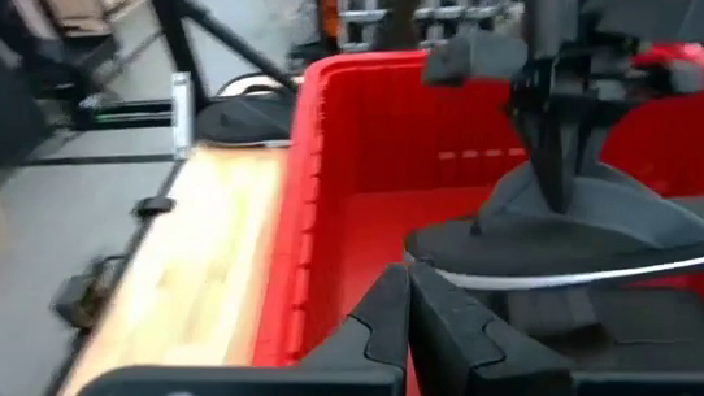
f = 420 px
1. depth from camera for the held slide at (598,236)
Seen from the camera, the held slide at (598,236) lies at a depth of 0.251 m.
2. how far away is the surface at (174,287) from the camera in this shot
The distance between the lens and the surface at (174,287) is 0.525 m.
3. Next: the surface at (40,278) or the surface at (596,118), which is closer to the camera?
Of the surface at (40,278) and the surface at (596,118), the shallower in depth is the surface at (596,118).
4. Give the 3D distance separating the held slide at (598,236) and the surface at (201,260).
From the held slide at (598,236) to the surface at (201,260) it is 0.467 m.
